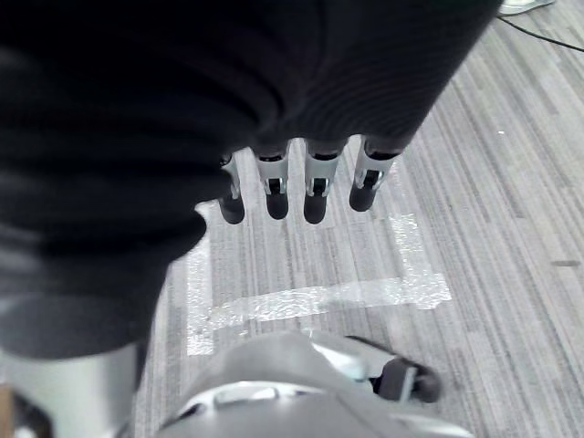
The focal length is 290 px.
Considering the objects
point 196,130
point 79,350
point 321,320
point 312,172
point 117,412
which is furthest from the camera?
point 321,320

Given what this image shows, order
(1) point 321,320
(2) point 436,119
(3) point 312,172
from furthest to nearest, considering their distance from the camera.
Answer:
(2) point 436,119 → (1) point 321,320 → (3) point 312,172

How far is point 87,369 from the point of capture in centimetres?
8.5

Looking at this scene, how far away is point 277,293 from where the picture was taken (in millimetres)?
579

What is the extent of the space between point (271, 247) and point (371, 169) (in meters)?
0.48

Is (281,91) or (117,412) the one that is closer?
(281,91)

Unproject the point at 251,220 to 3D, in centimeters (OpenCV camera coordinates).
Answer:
(-6.1, -2.8, 65.1)

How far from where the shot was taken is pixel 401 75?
0.07 m

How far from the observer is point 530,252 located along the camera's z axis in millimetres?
572

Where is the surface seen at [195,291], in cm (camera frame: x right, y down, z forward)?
(-17.3, 12.4, 60.2)

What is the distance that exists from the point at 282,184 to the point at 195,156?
0.431 ft

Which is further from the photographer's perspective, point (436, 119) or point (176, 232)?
point (436, 119)

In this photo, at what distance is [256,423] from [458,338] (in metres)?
0.48

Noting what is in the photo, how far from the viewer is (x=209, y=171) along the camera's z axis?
0.07 meters

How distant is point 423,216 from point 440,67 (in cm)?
60.9

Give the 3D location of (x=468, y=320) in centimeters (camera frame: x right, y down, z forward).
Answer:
(35.6, 16.5, 53.9)

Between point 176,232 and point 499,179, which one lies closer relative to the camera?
point 176,232

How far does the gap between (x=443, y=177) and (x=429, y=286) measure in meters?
0.25

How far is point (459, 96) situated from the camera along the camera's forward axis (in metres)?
0.72

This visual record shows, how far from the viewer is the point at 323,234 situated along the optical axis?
620 mm

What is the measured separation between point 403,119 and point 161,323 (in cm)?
61.0

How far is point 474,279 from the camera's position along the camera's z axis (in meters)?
0.56

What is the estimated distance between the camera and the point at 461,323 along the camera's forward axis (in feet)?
1.76
